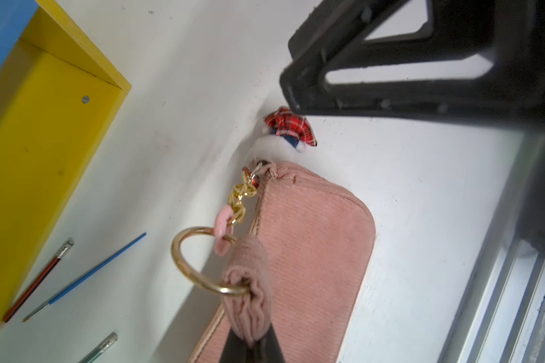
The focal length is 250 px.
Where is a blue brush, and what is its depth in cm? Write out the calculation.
Location: (63, 292)
Opposite edges: (23, 321), (145, 232)
Size in pixels = √((145 - 23)² + (321 - 232)²) = 151 px
True size ≈ 16.2 cm
Distance = focal length × true size / size in pixels = 250 × 16.2 / 151 = 26.8 cm
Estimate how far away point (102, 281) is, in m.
0.286
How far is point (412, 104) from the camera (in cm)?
7.6
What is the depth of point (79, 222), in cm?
29.6
